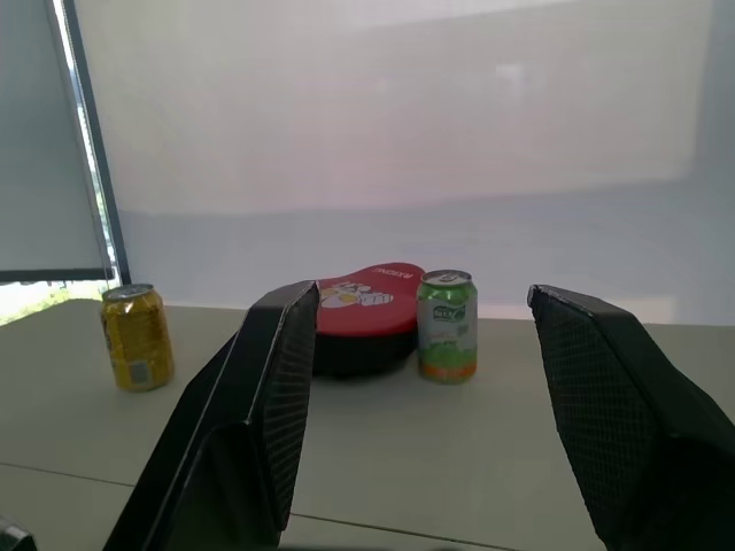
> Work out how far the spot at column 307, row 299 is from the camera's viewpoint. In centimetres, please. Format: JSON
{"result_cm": 8.8}
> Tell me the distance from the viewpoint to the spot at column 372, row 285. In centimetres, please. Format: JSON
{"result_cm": 58.5}
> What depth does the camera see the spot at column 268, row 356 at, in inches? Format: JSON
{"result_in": 2.7}
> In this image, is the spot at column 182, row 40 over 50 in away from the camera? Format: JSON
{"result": false}
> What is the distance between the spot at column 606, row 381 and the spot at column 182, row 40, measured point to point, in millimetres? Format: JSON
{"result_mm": 932}
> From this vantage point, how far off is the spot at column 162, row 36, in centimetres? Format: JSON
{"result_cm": 81.8}
